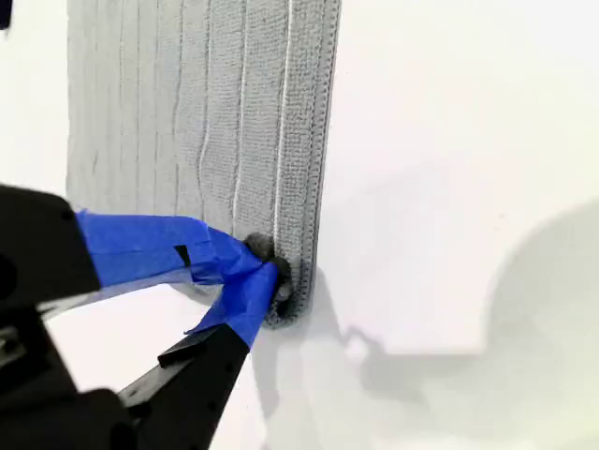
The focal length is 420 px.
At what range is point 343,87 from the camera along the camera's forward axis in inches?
4.51

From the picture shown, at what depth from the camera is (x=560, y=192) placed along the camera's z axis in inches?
3.17

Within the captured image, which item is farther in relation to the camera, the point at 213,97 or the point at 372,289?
the point at 213,97

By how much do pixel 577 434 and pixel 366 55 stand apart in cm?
9.5

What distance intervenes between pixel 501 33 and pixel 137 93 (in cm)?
16.8

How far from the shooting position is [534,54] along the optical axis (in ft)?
0.27

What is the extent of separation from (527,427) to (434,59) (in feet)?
0.27

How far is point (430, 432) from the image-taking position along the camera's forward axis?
0.10 meters

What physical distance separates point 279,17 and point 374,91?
45 mm

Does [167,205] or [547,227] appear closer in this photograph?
[547,227]

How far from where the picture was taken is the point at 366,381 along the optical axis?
119mm

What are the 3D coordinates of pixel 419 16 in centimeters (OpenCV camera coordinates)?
(2.7, -4.7, 9.7)

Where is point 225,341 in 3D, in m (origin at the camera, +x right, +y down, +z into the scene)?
(-0.018, 0.027, 0.098)

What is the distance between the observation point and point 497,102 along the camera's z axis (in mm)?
87

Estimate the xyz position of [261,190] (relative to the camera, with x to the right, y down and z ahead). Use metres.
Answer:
(-0.014, -0.011, 0.143)

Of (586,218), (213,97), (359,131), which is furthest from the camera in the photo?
(213,97)

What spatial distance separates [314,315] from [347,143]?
0.05 m

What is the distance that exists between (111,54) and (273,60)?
5.10 inches

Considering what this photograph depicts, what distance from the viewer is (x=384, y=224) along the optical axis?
11.0cm

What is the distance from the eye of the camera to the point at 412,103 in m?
0.10

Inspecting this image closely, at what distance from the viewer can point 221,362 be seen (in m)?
0.09

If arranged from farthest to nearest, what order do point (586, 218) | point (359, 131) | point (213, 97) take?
point (213, 97) > point (359, 131) > point (586, 218)

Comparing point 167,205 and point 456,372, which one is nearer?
point 456,372
